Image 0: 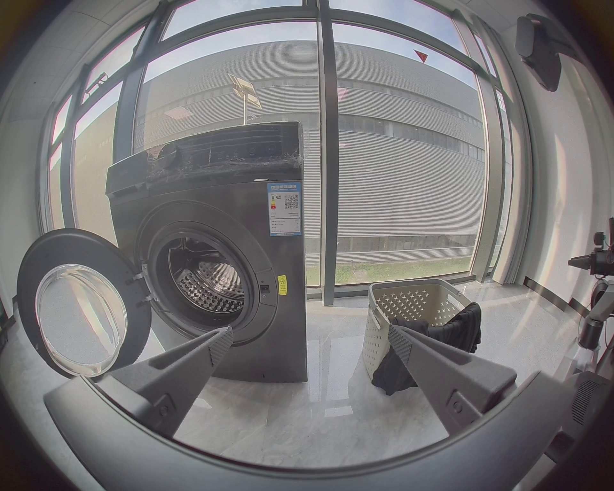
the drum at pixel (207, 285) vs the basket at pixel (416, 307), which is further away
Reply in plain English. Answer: The basket is farther.
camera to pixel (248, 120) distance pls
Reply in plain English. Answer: Approximately 79.6cm.
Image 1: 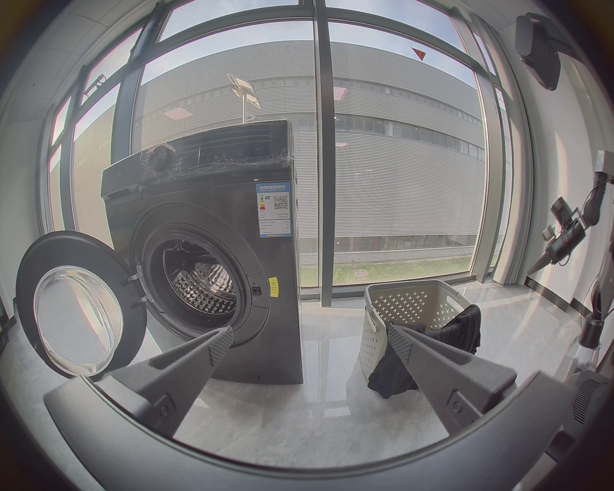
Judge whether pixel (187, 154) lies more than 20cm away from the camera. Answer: yep
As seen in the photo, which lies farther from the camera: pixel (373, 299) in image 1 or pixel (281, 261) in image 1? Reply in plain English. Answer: That's pixel (373, 299) in image 1.
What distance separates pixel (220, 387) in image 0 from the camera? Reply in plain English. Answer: About 49.1cm.
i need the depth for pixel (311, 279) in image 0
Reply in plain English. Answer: Maybe 113.2cm.
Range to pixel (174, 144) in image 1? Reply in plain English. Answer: I'd estimate 27.2cm.
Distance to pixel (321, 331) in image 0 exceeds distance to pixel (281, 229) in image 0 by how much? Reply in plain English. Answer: Estimated 49.0cm.
